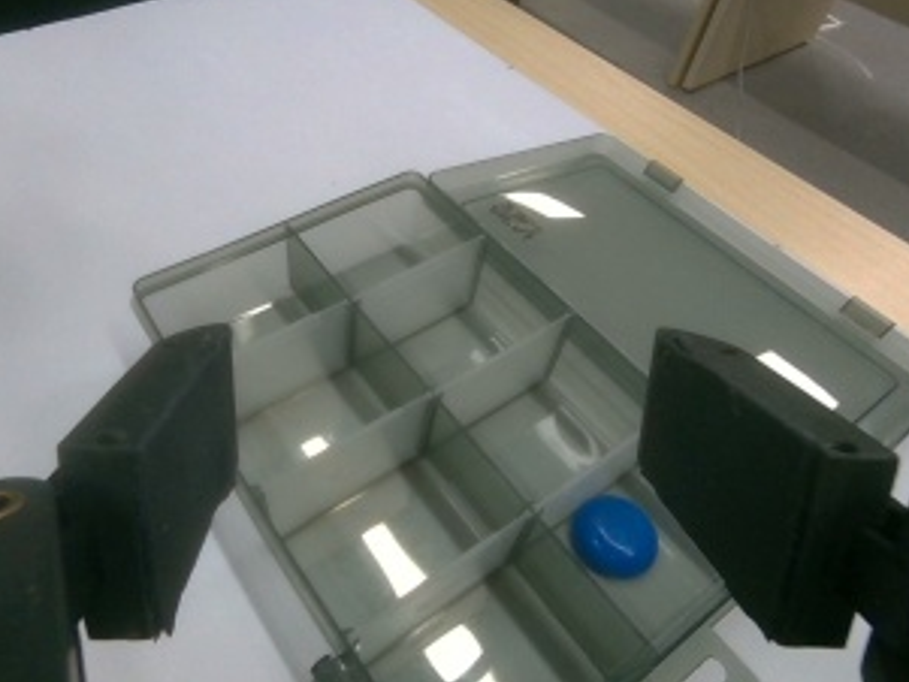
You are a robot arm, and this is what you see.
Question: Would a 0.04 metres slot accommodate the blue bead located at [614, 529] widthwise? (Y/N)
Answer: Y

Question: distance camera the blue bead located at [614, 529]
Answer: Approximately 21.8 centimetres.

